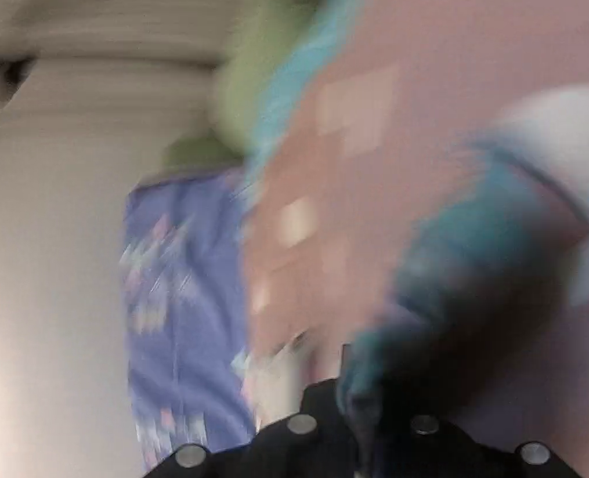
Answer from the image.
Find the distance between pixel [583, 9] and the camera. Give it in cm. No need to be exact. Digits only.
7
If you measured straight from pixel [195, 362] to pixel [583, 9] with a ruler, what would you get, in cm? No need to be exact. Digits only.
114
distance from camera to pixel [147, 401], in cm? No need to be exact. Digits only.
104
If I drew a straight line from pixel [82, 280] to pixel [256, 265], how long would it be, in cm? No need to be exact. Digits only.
93
